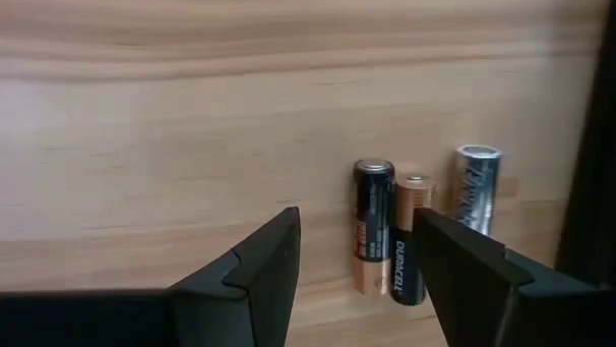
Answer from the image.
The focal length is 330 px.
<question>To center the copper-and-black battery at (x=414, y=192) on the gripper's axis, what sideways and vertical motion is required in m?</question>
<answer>right 0.017 metres; up 0.008 metres</answer>
